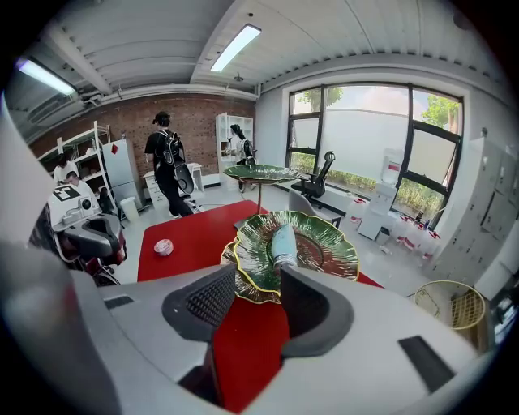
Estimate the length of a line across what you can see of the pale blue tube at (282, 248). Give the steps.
Actual size: about 3.8 cm
Endpoints: (271, 249), (296, 247)
Size in pixels = sqrt((296 - 271)^2 + (249 - 247)^2) = 25 px
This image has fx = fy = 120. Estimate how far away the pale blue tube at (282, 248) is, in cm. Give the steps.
Depth = focal length * actual size / size in pixels = 120 * 3.8 / 25 = 18.2 cm
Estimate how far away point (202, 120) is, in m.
2.623
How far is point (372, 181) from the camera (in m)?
1.789
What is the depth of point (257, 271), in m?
0.151
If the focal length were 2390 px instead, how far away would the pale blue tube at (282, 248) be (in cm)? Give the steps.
Depth = focal length * actual size / size in pixels = 2390 * 3.8 / 25 = 363.3 cm
